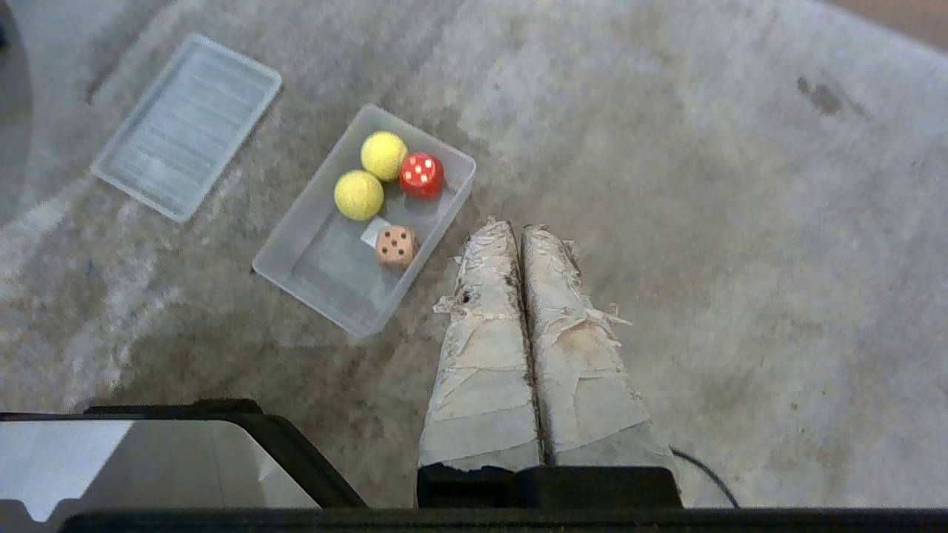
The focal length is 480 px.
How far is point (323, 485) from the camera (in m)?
0.410
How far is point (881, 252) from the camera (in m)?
0.647
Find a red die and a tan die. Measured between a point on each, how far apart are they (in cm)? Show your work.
Red die: at (422, 174), depth ≈ 63.6 cm
Tan die: at (396, 245), depth ≈ 61.7 cm
Difference in the image plane ≈ 10.1 cm
Depth difference = 63.6 - 61.7 = 1.9 cm
Straight-line distance = sqrt(difference in the image plane^2 + depth difference^2) = sqrt(10.1^2 + 1.9^2) = 10.3 cm
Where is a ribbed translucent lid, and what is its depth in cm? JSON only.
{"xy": [187, 125], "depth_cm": 73.6}
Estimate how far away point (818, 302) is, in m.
0.634
